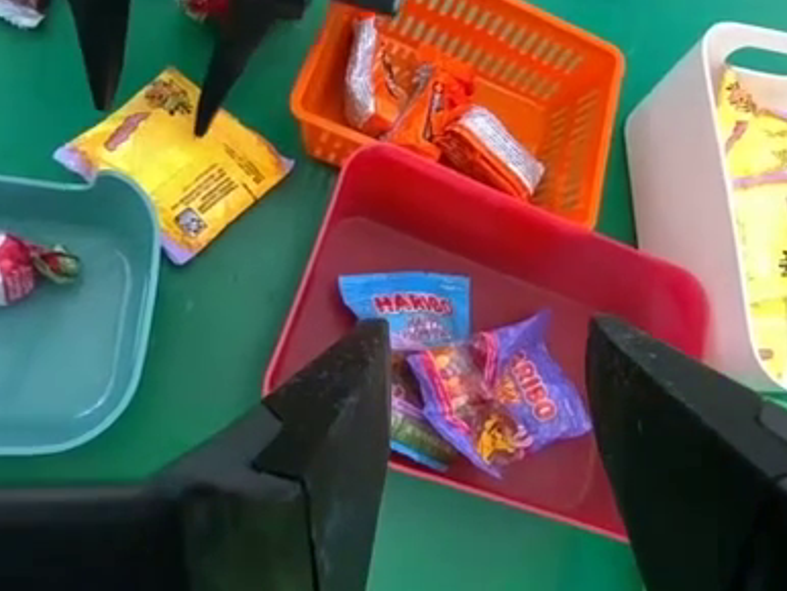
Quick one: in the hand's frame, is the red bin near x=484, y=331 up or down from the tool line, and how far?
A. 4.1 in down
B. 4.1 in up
A. 4.1 in down
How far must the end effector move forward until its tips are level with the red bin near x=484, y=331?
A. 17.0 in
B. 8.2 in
B. 8.2 in
